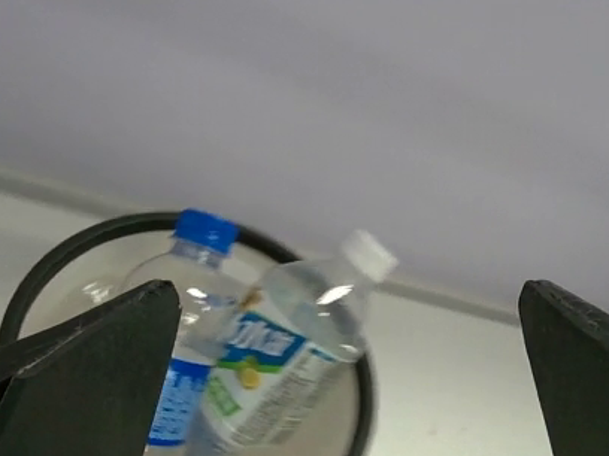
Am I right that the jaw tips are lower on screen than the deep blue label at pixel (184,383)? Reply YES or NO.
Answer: NO.
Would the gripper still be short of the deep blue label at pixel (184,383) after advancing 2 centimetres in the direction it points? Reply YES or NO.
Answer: YES
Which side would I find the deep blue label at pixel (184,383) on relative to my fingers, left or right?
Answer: For the deep blue label at pixel (184,383), it's left.
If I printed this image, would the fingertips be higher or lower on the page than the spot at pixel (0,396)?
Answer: The fingertips are higher in the image.
